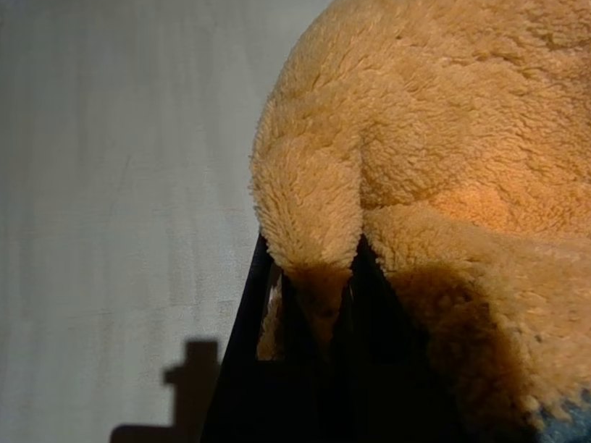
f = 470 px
Would the surface at 550,222 be farther from the viewpoint than the surface at 70,247? Answer yes or no.

No

Quick one: depth of the surface at 219,231? I need it in cm. Leave out the unit.

14.5

how far apart the surface at 187,279 and the surface at 210,153
I need it in cm. Leave out the unit.

4.2

